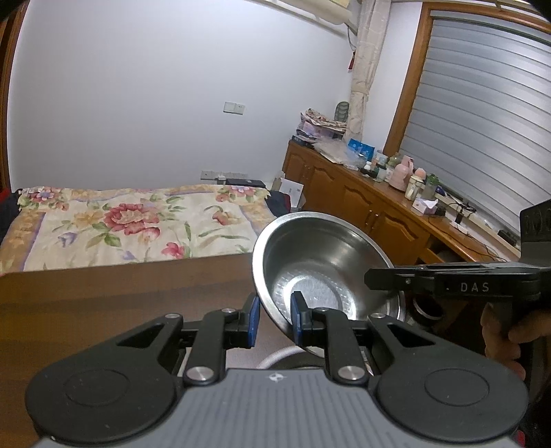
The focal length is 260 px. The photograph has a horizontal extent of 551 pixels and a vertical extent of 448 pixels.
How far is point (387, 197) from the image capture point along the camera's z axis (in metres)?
1.406

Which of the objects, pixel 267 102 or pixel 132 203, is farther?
pixel 267 102

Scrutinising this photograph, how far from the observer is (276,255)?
20.3cm

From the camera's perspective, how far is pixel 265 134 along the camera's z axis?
2.149m

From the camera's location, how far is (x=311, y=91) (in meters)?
2.058

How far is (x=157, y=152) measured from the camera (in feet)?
5.939

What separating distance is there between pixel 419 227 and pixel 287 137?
150.6 centimetres

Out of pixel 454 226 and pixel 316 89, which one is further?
pixel 316 89

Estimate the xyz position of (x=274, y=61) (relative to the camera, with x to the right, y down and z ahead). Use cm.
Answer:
(-3.0, -147.9, 177.2)

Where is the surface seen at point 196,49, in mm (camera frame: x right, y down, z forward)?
(-614, -1423, 1459)

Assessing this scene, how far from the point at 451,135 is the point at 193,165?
80.36 inches

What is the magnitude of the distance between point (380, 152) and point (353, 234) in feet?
6.361

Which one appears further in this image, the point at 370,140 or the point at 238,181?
the point at 238,181

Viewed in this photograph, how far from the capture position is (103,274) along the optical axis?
0.366m

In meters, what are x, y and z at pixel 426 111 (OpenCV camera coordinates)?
(1.126, -0.964, 1.530)

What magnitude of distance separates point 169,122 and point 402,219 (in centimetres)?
178.0

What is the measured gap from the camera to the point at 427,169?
5.295ft

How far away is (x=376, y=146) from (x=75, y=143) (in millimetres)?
2432

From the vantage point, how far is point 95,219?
2.978 feet

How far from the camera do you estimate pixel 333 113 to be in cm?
228.1

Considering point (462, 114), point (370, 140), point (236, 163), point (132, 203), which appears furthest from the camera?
point (236, 163)

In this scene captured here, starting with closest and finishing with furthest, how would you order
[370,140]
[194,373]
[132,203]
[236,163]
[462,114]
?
[194,373] → [132,203] → [462,114] → [370,140] → [236,163]

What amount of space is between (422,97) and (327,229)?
2007 millimetres
